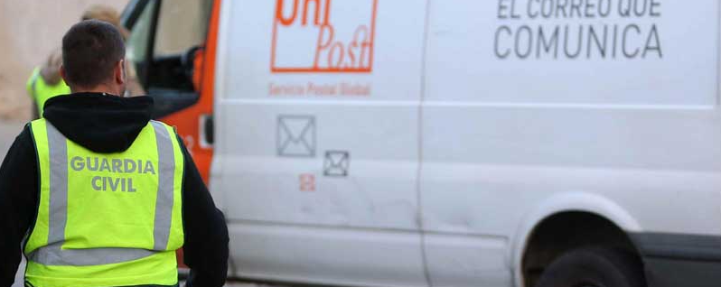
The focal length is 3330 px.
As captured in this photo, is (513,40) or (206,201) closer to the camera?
(206,201)

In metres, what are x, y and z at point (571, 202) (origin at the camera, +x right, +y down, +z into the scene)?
(0.86, 0.24, 13.57)

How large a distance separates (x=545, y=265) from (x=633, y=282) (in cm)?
101

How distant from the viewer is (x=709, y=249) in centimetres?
1276

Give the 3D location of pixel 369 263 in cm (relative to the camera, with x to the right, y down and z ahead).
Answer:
(4, 54, 1500)

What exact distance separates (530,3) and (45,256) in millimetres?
6540

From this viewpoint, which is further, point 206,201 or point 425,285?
point 425,285

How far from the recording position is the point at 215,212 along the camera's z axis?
7.99m

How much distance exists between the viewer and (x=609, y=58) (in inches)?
527

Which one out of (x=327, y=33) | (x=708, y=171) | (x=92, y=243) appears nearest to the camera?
(x=92, y=243)

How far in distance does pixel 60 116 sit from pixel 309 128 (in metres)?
7.70

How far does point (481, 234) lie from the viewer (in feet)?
46.9

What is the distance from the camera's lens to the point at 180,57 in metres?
16.9

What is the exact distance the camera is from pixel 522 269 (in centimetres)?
1412

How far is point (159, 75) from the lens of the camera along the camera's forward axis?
17.0 m

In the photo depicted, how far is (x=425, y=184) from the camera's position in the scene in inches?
574

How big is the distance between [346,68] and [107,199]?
7.47m

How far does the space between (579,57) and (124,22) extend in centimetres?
416

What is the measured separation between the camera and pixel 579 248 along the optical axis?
45.2ft

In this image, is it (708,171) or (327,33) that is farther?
(327,33)

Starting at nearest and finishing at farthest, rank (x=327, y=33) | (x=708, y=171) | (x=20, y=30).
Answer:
(x=708, y=171), (x=327, y=33), (x=20, y=30)

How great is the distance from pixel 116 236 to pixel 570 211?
6.40m

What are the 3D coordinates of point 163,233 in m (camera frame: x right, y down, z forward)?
(-0.46, 0.21, 7.73)
